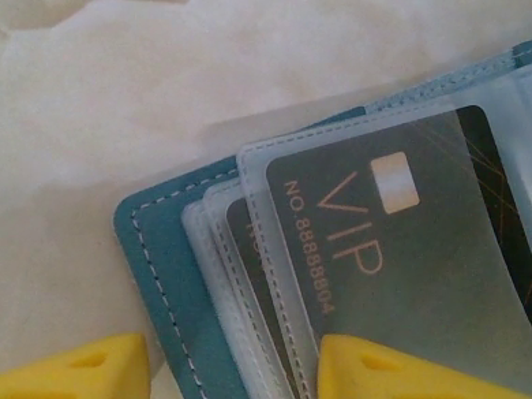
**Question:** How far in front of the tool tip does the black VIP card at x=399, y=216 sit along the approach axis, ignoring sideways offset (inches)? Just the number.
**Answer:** 0.8

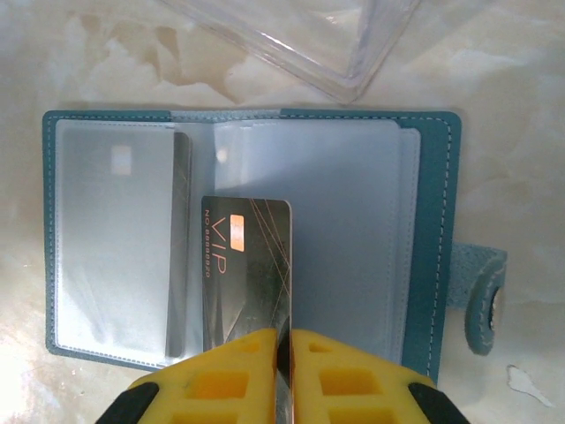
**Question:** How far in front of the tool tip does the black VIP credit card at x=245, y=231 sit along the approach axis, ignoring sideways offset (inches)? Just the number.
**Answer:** 0.8

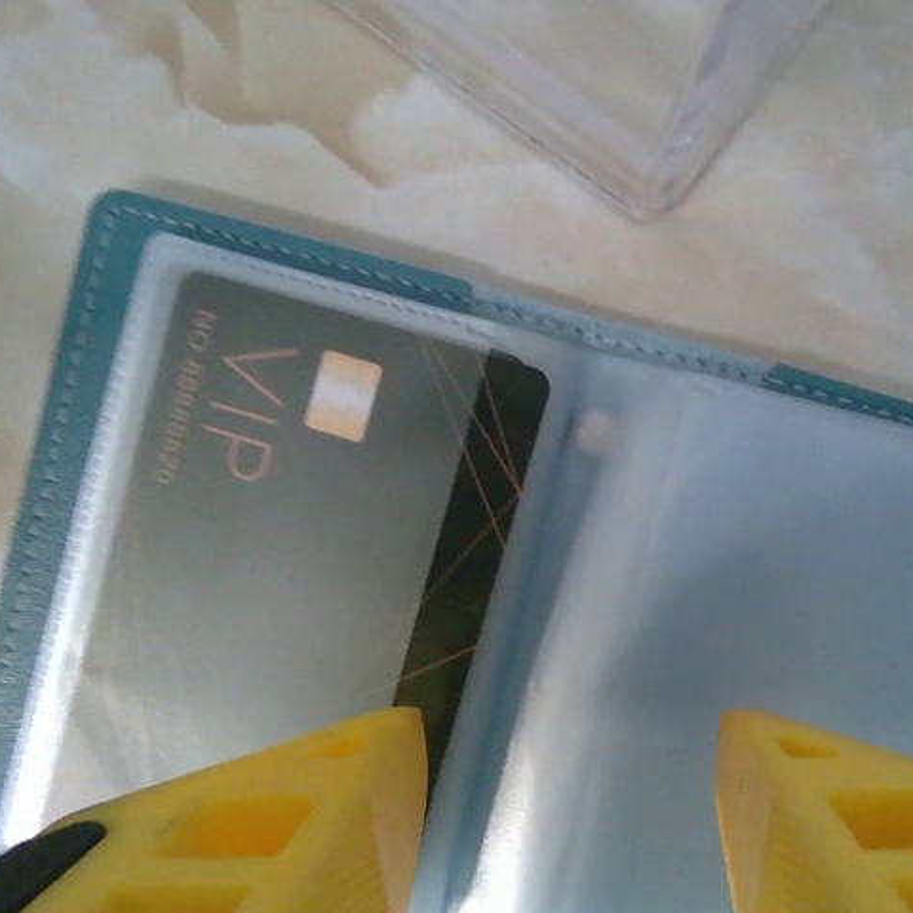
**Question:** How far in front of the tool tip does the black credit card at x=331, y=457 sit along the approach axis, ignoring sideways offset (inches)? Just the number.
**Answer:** 1.0

